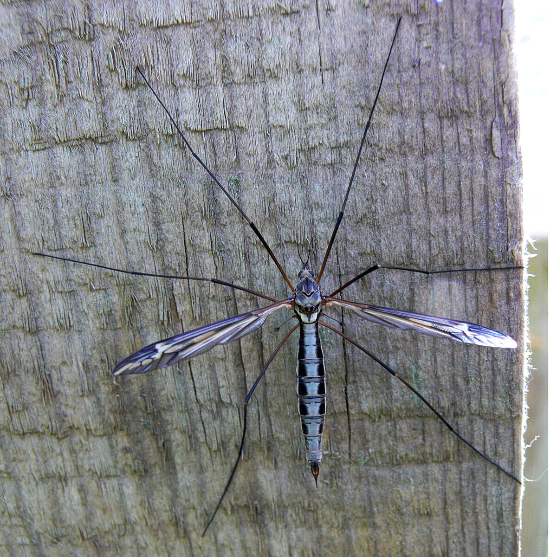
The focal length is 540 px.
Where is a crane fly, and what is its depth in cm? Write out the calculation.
Location: (307, 322)
Edges: (42, 255), (514, 345)
Apparent size = sqrt((514 - 42)^2 + (345 - 255)^2) = 481 px
Actual size ≈ 5.6 cm
Depth = focal length * actual size / apparent size = 540 * 5.6 / 481 = 6.3 cm
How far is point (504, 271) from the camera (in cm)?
6.2
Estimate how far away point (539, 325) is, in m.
0.071
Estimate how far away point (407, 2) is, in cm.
6.0
